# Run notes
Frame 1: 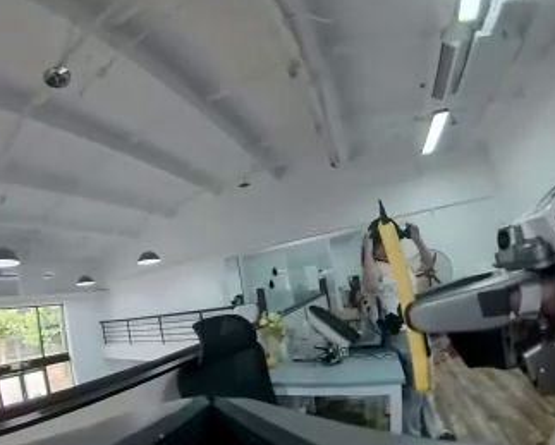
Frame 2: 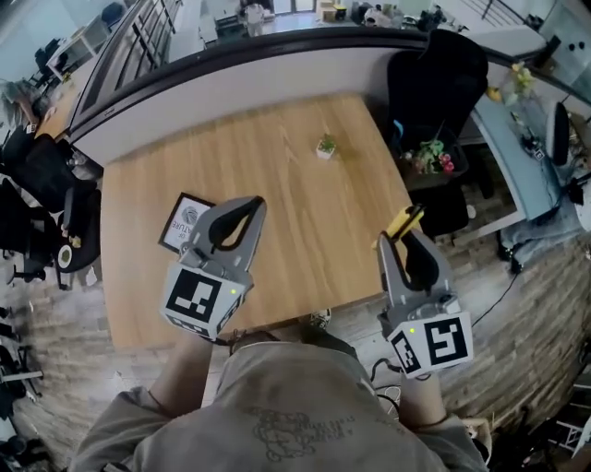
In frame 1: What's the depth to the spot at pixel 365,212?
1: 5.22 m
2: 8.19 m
1: 5.22 m

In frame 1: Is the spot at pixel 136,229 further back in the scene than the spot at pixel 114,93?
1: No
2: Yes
2: Yes

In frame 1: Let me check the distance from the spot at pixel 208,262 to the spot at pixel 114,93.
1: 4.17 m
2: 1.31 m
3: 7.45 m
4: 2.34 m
1: 4.17 m

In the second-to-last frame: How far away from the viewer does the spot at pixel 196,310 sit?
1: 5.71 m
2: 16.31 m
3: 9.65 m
1: 5.71 m

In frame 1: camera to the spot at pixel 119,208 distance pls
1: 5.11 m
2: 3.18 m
1: 5.11 m

